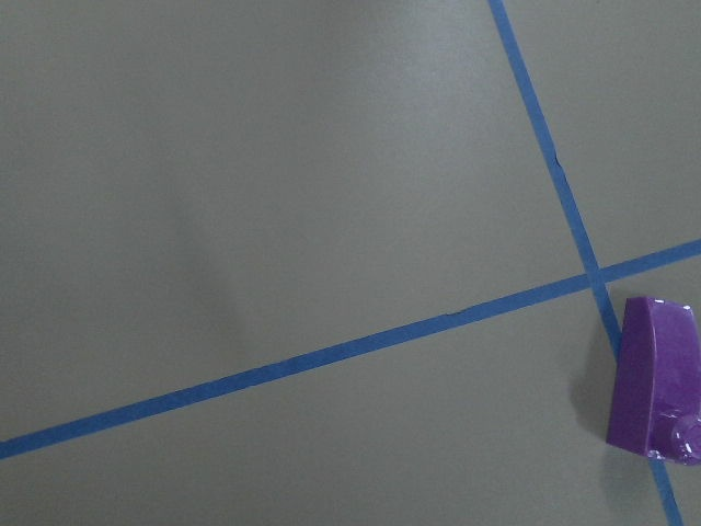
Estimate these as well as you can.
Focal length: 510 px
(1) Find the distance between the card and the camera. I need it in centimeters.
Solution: I can't see the card here.
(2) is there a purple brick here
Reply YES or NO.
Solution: YES
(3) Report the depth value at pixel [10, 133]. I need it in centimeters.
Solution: roughly 32.7 centimetres
